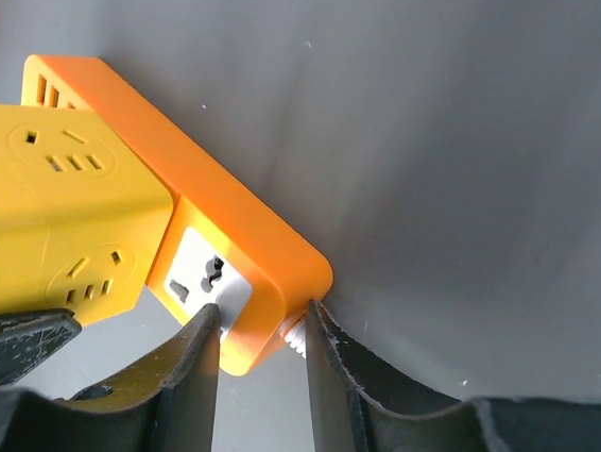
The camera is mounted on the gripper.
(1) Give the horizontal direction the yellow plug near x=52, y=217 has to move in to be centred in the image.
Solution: right
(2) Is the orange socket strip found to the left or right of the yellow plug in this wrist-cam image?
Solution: right
